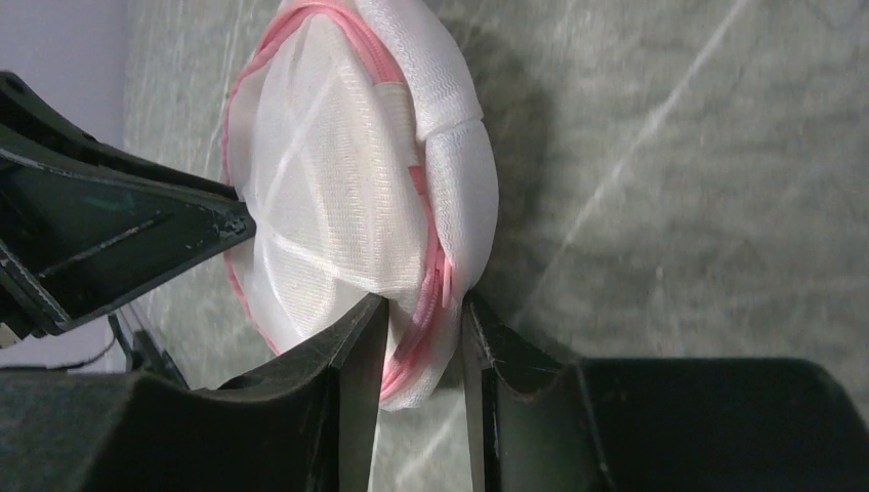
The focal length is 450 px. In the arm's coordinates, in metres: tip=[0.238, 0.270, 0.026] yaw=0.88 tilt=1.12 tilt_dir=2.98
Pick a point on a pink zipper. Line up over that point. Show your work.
Pink zipper: pixel (408, 359)
Spot straight below the gripper: (457, 296)
Offset right in the picture ≈ 0.004 m
Offset up in the picture ≈ -0.017 m
Picture right, in the arm's axes = (cos(yaw), sin(yaw)) = (cos(0.88), sin(0.88)) = (0.637, 0.771)
Picture up, in the arm's axes = (-sin(yaw), cos(yaw)) = (-0.771, 0.637)
Move = offset right · picture right + offset up · picture up = 0.004 · (0.637, 0.771) + (-0.017) · (-0.771, 0.637) = (0.016, -0.008) m
Target = tip + move = (0.238, 0.270) + (0.016, -0.008) = (0.254, 0.262) m
Distance to move = √(0.016² + (-0.008)²) = 0.018 m
Lined up before moving (within 0.02 m)? 0.018 < 0.02, so yes
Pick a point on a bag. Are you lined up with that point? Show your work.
Bag: pixel (360, 163)
Spot straight below the gripper: (457, 296)
Offset right in the picture ≈ 0.005 m (measured in the arm's xy plane; from this camera angle, the point appears left of the landing spot)
Offset up in the picture ≈ 0.041 m
Picture right, in the arm's axes = (cos(yaw), sin(yaw)) = (cos(0.88), sin(0.88)) = (0.637, 0.771)
Picture up, in the arm's axes = (-sin(yaw), cos(yaw)) = (-0.771, 0.637)
Move = offset right · picture right + offset up · picture up = 0.005 · (0.637, 0.771) + 0.041 · (-0.771, 0.637) = (-0.028, 0.030) m
Target = tip + move = (0.238, 0.270) + (-0.028, 0.030) = (0.210, 0.300) m
Distance to move = √((-0.028)² + 0.030²) = 0.041 m
Lined up (within 0.02 m)? 0.041 ≥ 0.02, so no
